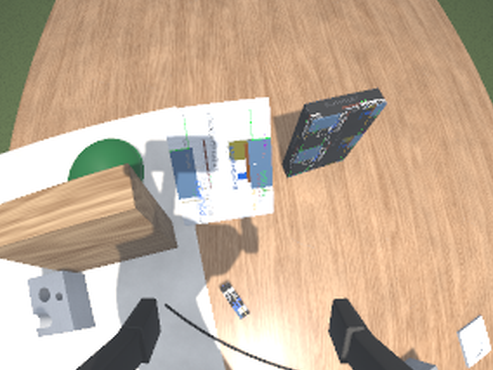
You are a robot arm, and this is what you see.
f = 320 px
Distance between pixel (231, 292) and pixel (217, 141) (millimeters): 195
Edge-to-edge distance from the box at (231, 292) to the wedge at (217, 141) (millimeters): 87
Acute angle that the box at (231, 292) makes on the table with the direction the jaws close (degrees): 56
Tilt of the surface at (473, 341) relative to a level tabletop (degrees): 4
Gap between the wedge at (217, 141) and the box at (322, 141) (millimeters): 25
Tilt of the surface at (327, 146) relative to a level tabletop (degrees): 90
